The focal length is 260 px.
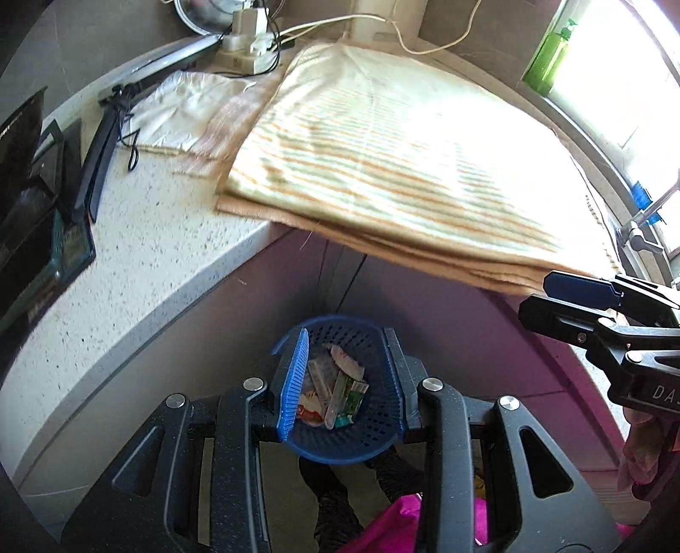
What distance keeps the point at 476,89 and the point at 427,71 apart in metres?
0.120

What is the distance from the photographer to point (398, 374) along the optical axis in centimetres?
8.4

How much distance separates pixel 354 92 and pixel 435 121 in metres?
0.114

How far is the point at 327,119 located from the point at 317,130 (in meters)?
0.025

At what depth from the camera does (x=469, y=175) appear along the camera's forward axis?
248 millimetres

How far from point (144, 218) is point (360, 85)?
0.319m

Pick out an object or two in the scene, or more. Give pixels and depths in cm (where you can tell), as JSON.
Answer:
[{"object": "white power strip", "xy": [251, 47]}, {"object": "green bottle", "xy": [548, 55]}, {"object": "crumpled white cloth", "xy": [183, 106], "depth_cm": 25.1}, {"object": "speckled countertop", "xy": [162, 238], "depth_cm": 17.5}]

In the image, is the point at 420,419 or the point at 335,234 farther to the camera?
the point at 335,234

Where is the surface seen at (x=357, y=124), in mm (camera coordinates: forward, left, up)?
(254, -18, 158)

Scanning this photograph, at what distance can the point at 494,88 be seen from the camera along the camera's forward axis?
1.604 ft

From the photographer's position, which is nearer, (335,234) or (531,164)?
(335,234)

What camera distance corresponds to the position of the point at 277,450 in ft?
2.731

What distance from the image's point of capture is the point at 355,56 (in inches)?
14.56

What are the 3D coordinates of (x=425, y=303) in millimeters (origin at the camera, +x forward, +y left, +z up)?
(423, -142, -56)

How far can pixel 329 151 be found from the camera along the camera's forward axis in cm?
22.7

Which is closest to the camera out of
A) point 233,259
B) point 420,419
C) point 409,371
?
point 420,419

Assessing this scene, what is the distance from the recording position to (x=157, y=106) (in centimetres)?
24.9

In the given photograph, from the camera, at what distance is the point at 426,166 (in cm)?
24.2
